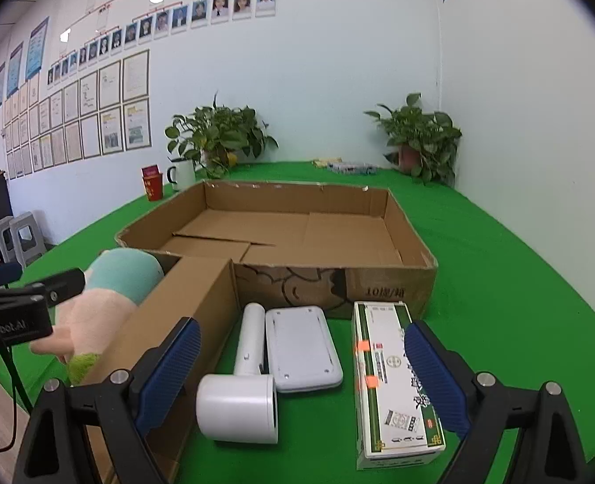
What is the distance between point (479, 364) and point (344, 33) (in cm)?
133.2

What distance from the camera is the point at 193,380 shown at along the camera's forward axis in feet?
0.629

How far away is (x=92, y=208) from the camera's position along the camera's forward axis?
56.88 inches

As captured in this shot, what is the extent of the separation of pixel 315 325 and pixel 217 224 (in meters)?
0.341

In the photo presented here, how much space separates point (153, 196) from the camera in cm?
74.2

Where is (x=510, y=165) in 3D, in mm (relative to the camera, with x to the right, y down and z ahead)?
(629, -229, 601)

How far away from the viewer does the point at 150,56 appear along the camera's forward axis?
105.8 centimetres

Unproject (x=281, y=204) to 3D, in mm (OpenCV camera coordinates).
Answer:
(-33, -76, 547)

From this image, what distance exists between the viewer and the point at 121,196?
140.2cm

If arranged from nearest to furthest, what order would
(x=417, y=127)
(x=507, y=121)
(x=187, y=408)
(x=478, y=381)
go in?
(x=478, y=381), (x=187, y=408), (x=507, y=121), (x=417, y=127)

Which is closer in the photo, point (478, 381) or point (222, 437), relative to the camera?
point (478, 381)

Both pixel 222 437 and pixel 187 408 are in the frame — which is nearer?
pixel 222 437

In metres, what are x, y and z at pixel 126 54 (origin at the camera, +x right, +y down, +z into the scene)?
(-0.982, -1.069, 1.047)

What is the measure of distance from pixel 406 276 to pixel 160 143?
4.669 ft

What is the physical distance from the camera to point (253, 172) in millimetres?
1087

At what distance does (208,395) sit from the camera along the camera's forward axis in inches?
6.35

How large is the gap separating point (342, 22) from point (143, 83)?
1.076 metres

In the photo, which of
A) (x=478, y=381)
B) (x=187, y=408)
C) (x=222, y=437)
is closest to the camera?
(x=478, y=381)

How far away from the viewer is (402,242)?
417 mm

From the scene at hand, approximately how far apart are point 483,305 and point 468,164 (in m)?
0.765

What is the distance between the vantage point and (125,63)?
3.510ft

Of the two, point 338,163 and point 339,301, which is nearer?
point 339,301

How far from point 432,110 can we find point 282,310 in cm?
126.8
